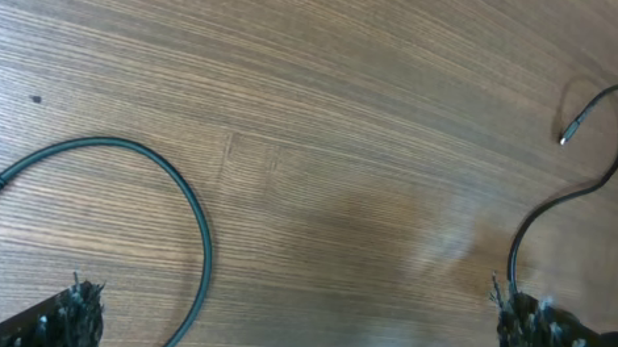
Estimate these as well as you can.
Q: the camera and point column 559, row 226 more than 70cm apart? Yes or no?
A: no
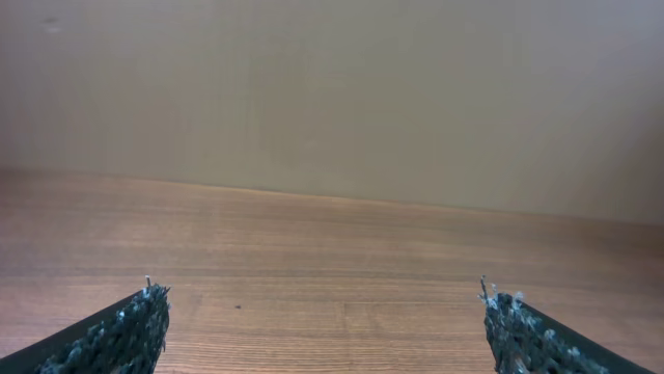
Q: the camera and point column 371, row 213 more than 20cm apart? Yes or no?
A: yes
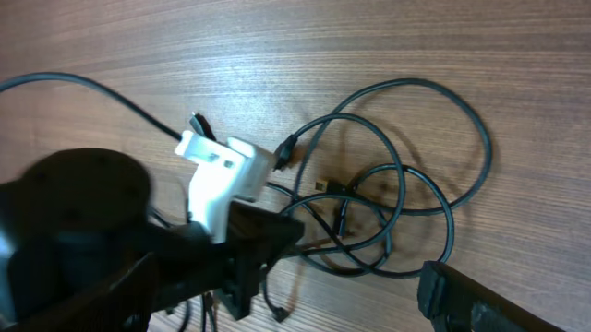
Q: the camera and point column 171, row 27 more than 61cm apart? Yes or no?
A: no
